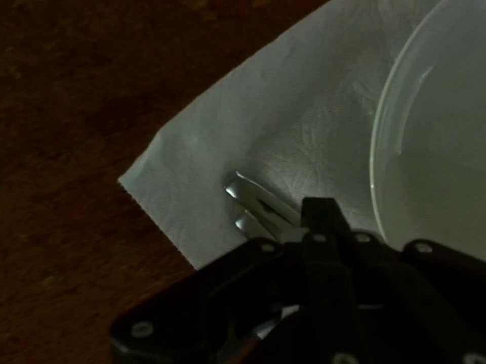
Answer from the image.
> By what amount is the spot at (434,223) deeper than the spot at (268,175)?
38 mm
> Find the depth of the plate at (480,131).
258 mm
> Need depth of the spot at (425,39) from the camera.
224 mm
